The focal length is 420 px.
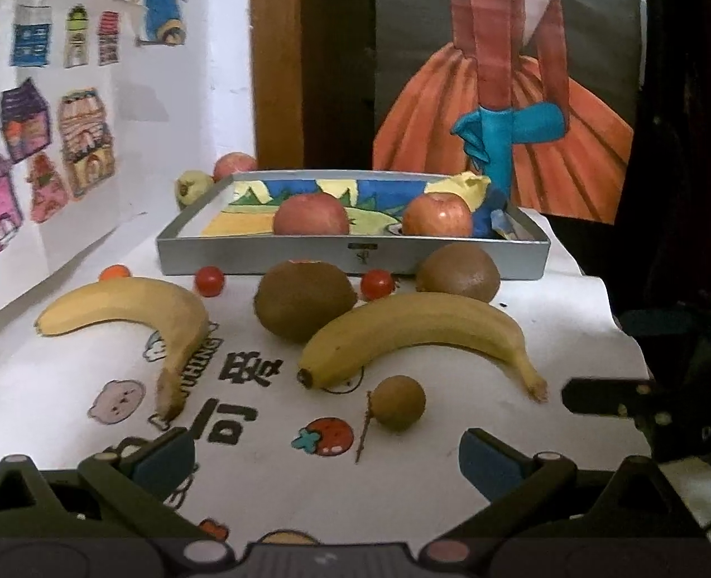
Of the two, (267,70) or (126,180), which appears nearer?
(126,180)

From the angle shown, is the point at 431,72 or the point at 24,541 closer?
the point at 24,541

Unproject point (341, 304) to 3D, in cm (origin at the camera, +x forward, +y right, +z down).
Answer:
(25.9, -0.9, 0.9)

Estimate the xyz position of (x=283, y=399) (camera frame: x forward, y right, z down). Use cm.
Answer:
(22.5, -4.0, 6.2)

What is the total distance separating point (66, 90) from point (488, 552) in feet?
1.384

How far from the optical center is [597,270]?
3.068 ft

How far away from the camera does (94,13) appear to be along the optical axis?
0.279 m

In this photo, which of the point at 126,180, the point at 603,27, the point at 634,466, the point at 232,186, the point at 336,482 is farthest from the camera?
the point at 603,27

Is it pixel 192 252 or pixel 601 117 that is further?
pixel 601 117

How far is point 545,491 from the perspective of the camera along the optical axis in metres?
0.074

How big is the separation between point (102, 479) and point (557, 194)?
0.972 metres

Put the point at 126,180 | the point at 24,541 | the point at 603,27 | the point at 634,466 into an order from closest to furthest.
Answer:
the point at 24,541
the point at 634,466
the point at 126,180
the point at 603,27

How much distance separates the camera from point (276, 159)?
25.20 inches

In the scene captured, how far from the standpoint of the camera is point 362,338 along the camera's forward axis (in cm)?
23.8

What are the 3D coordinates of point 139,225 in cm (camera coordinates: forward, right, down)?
(43.6, -25.1, -8.0)

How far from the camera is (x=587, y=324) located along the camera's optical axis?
1.006 feet

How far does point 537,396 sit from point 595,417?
4.3cm

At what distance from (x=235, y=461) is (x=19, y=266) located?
0.236 meters

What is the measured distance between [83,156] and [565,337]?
1.467 ft

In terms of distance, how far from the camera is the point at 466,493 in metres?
0.172

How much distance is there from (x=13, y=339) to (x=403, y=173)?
0.501 metres

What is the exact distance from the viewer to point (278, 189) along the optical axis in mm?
563

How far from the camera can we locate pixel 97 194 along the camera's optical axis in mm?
344
